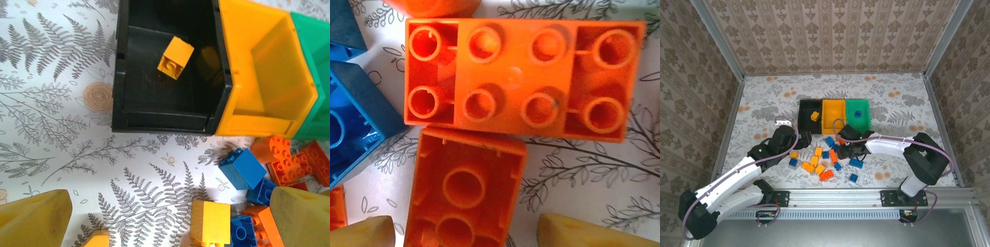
Between the upturned red-orange brick at pixel (461, 195) and the hollow-side-up blue brick at pixel (330, 133), my fingertips are closest to the upturned red-orange brick.
Centering the claw on the studs-up red-orange two-by-four at pixel (524, 77) means moving it 1.5 cm to the right and 5.7 cm up.
